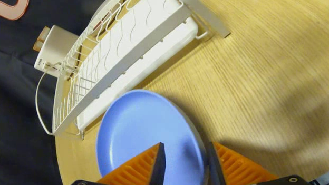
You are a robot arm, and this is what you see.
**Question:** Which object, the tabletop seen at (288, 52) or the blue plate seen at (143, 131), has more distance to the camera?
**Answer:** The blue plate

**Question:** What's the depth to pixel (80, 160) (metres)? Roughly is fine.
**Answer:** About 0.37 metres

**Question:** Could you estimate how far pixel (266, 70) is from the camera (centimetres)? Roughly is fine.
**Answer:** About 15 centimetres

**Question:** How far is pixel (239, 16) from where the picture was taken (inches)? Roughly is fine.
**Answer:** About 7 inches

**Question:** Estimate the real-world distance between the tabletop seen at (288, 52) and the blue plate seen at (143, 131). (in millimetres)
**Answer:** About 203 millimetres

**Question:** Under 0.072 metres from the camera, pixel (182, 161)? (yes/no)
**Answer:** No

